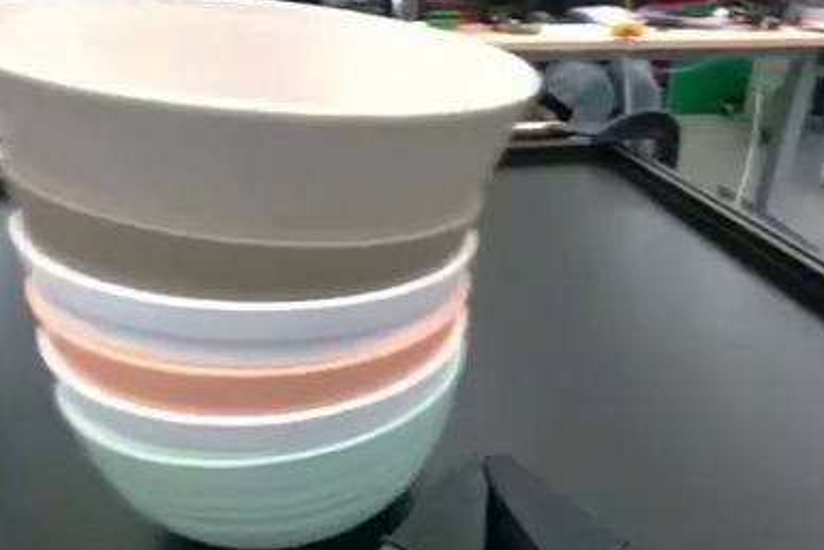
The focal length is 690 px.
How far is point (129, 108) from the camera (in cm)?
13.9
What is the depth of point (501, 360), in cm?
38.9
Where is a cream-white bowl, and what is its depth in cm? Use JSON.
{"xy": [230, 118], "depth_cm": 13.9}
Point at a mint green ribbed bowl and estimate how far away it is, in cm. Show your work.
Position in the image: (272, 501)
Endpoints: (104, 475), (432, 445)
Apparent span = sqrt((432 - 104)^2 + (475 - 445)^2) = 329 px
True span ≈ 11.0 cm
Depth = focal length * true span / apparent span = 690 * 11.0 / 329 = 23.1 cm
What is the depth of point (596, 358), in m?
0.389
